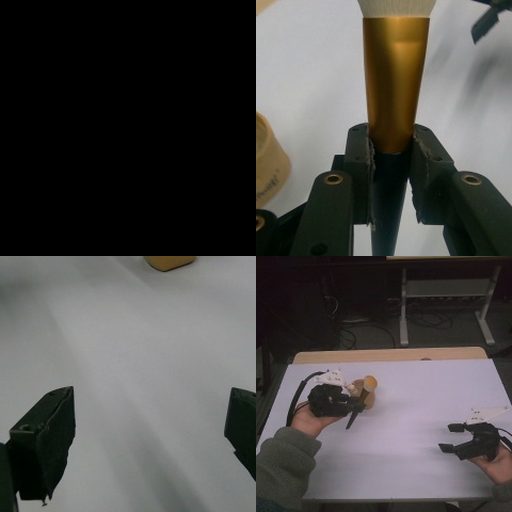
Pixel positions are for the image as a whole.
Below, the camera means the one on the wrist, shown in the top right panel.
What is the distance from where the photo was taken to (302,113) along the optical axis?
292 mm

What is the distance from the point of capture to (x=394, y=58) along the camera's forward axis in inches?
3.04

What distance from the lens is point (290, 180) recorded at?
0.24m

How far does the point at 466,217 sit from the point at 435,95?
285 millimetres

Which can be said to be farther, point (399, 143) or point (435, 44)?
point (435, 44)

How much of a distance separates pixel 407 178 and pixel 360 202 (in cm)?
3.2

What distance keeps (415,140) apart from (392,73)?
2.9 centimetres

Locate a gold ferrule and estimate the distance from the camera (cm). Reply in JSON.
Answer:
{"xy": [395, 80], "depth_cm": 8.1}

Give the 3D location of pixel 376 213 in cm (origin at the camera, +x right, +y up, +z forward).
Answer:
(-0.4, -4.1, 11.1)

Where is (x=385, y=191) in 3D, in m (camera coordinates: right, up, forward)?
(0.001, -0.028, 0.102)

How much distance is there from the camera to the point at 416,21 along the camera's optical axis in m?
0.07

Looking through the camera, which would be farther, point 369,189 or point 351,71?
point 351,71

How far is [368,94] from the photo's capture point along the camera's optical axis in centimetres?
8.8

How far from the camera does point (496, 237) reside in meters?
0.05

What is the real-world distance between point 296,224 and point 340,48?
0.34m

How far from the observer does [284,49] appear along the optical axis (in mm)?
348

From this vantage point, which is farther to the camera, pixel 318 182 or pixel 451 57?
pixel 451 57

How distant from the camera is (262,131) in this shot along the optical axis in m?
0.21
